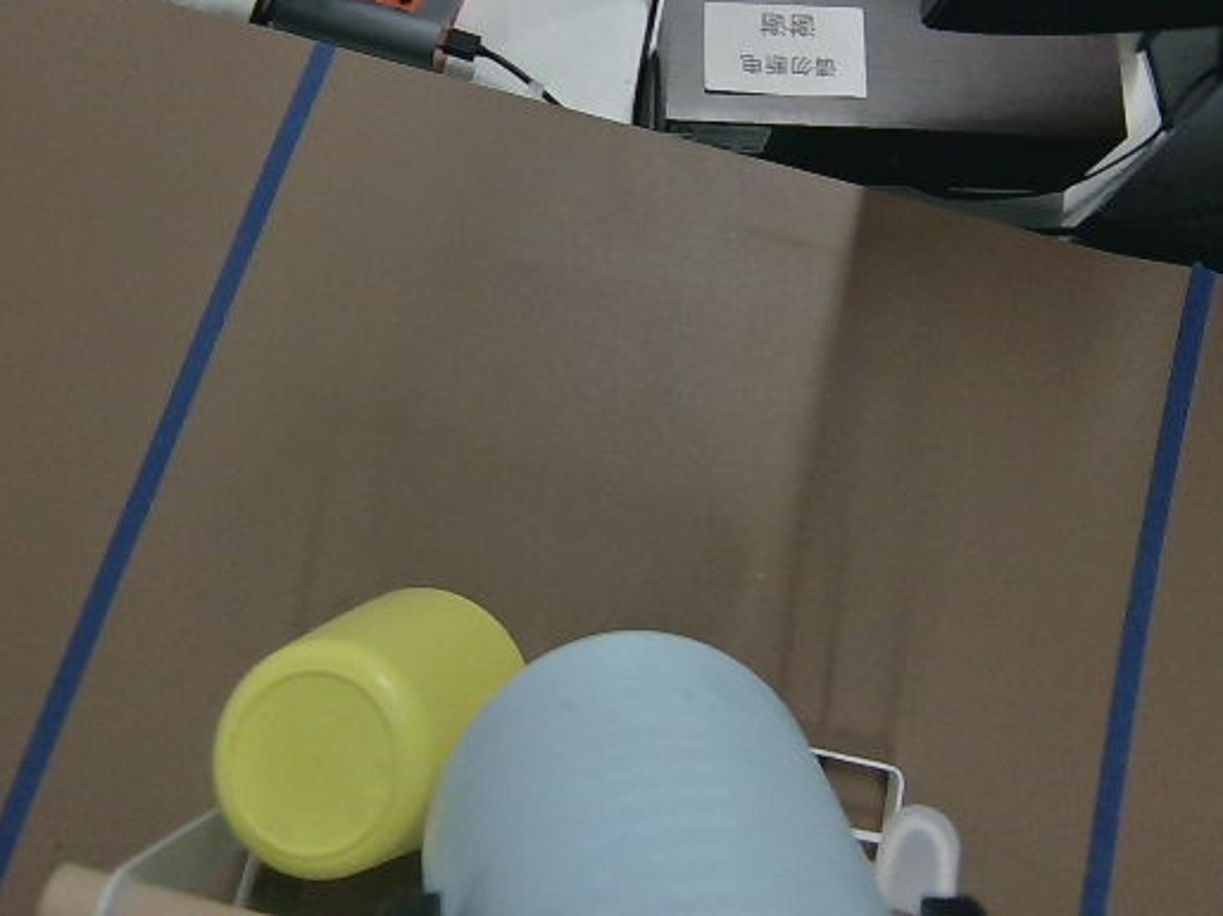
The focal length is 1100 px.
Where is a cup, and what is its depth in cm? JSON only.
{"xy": [336, 738], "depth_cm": 27.2}
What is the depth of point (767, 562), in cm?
44.3
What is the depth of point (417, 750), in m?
0.272
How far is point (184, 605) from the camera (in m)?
0.432
